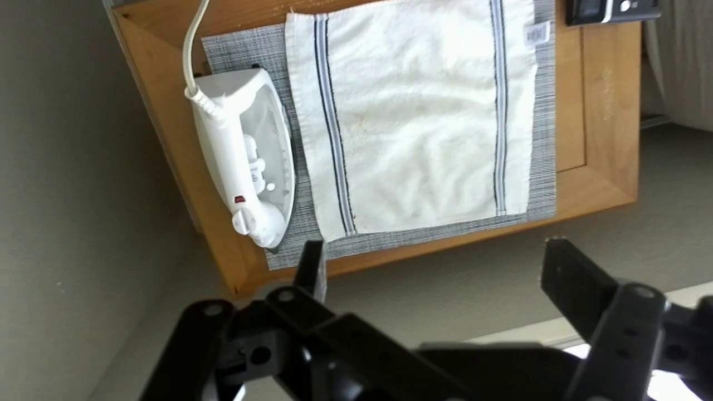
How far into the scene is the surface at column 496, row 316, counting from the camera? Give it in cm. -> 60.2 centimetres
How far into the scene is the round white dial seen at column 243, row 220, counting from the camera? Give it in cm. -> 45.1 centimetres
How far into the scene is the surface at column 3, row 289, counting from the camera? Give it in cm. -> 53.6 centimetres
